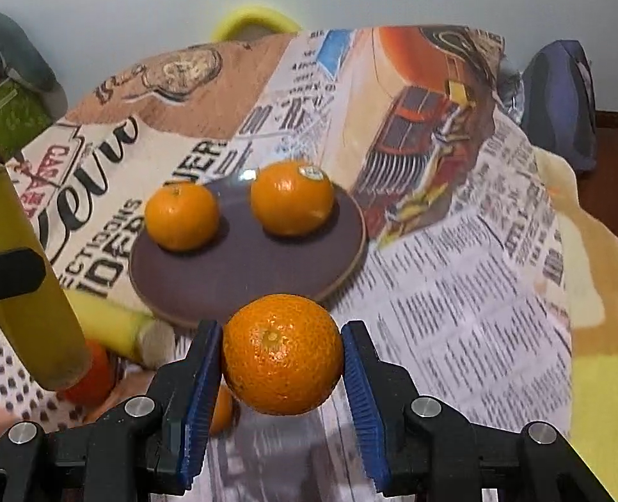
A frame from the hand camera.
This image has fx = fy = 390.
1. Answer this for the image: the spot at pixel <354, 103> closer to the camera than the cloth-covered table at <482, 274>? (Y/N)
N
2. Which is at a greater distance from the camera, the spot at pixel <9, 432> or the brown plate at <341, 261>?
brown plate at <341, 261>
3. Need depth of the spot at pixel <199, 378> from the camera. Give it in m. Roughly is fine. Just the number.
0.09
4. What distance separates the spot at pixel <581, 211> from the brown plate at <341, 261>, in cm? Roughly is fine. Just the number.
24
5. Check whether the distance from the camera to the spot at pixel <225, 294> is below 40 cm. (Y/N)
Y
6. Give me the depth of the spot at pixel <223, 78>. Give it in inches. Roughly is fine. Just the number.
21
